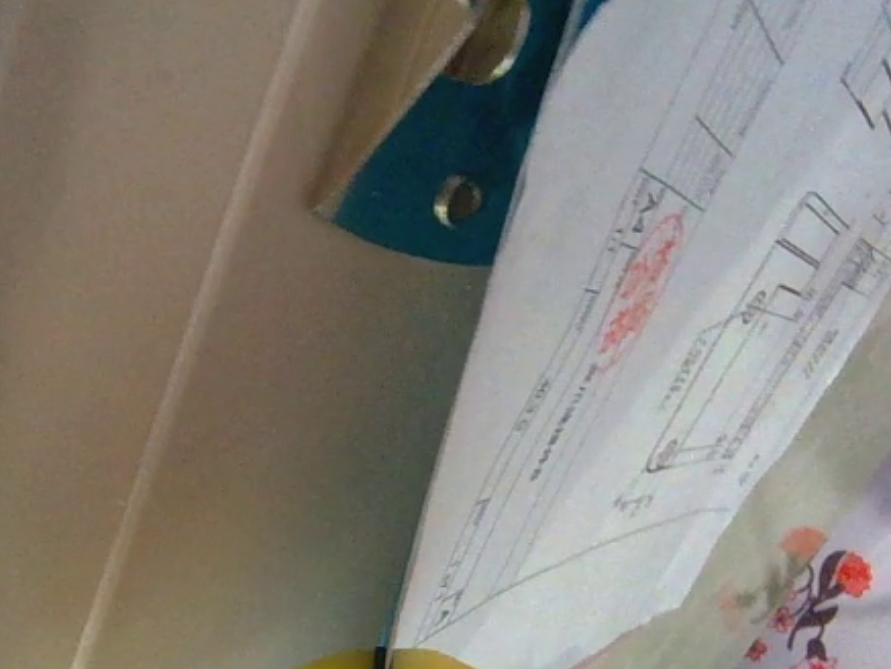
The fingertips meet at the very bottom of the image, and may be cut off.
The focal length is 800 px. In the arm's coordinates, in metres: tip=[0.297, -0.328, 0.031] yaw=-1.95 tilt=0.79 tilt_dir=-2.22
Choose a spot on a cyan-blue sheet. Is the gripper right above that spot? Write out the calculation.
Cyan-blue sheet: pixel (404, 231)
Spot straight below the gripper: (305, 574)
Error right in the image: about 0.013 m
Error up in the image: about 0.046 m
Image right, in the arm's axes = (cos(yaw), sin(yaw)) = (cos(-1.95), sin(-1.95)) = (-0.370, -0.929)
Image up, in the arm's axes = (-sin(yaw), cos(yaw)) = (0.929, -0.370)
Move = error right * image right + error up * image up = 0.013 * (-0.370, -0.929) + 0.046 * (0.929, -0.370) = (0.038, -0.029) m
Target = tip + move = (0.297, -0.328) + (0.038, -0.029) = (0.335, -0.357) m
Distance to move = sqrt(0.038^2 + (-0.029)^2) = 0.048 m
Lined up (within 0.02 m)? 0.048 >= 0.02, so no
